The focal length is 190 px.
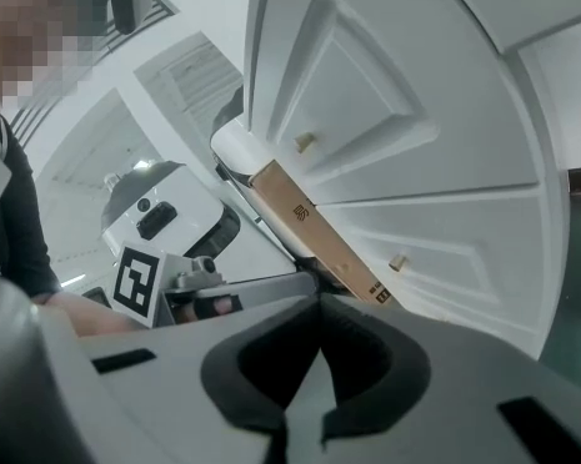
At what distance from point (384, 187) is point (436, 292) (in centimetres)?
22.4

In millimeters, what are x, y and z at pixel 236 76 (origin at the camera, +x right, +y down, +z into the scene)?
(-932, -2375, 2366)

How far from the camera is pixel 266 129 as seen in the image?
0.971 feet

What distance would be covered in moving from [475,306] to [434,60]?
0.304 m

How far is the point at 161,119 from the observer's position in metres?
1.269

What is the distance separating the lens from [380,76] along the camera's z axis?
87 mm

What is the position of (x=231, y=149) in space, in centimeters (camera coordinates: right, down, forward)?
(-27.2, -36.3, 79.1)

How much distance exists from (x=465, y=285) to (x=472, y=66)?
0.790 ft

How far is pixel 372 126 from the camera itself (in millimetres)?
127

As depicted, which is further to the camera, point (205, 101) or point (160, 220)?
point (205, 101)

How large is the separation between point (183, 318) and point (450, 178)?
0.234 meters

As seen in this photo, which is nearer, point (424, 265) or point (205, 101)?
point (424, 265)

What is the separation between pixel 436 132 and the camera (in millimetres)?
87

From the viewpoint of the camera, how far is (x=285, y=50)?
125 mm

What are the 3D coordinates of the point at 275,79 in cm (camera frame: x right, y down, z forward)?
(-2.2, -16.8, 17.1)

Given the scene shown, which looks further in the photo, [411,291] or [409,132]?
[411,291]

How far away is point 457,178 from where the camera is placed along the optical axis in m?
0.098

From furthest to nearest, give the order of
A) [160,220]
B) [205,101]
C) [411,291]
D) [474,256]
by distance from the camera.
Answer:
1. [205,101]
2. [160,220]
3. [411,291]
4. [474,256]

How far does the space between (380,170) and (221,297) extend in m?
0.183

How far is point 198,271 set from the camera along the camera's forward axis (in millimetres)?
193

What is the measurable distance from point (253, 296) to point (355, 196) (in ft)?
0.582

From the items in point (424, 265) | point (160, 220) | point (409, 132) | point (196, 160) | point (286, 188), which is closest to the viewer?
point (409, 132)

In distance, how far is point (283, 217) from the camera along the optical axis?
53.2cm
